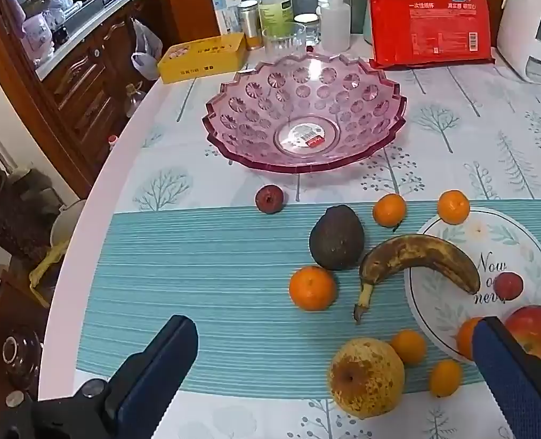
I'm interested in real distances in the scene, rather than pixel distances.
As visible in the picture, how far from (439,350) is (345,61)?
17.54 inches

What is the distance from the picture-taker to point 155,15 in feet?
5.746

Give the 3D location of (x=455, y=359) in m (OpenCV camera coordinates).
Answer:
(0.181, 0.143, 0.269)

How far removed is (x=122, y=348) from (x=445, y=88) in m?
0.661

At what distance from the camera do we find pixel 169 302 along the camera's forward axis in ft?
1.194

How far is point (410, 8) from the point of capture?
47.1 cm

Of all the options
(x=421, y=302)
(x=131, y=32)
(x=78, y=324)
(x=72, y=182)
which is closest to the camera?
(x=421, y=302)

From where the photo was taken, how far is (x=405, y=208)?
0.351 m

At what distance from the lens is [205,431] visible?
276mm

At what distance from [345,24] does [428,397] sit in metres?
0.668

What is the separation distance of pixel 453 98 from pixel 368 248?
35.8 cm

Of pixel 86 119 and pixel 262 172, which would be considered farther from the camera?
pixel 86 119

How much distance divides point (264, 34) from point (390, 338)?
63.2 centimetres

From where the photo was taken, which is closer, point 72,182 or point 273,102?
point 273,102

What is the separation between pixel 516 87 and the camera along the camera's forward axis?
1.646 feet

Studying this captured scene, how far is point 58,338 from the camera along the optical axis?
35.9 centimetres

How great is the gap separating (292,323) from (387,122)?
28.3 cm

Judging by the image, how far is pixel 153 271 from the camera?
39.2 cm

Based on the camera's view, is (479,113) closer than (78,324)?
No

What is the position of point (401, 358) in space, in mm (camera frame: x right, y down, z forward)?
(117, 129, 265)

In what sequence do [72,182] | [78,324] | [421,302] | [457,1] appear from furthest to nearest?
[72,182], [457,1], [78,324], [421,302]

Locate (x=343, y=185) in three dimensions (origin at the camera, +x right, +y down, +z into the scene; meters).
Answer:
(0.094, -0.044, 0.416)

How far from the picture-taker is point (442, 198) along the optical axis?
346mm
